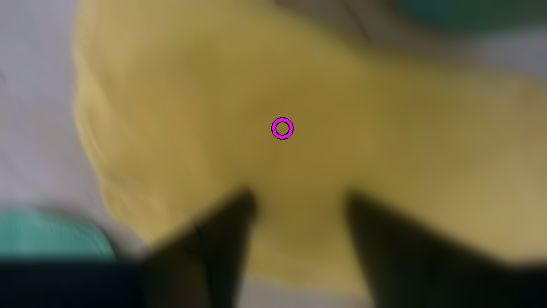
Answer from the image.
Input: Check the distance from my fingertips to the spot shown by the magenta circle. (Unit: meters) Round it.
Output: ~0.03 meters.
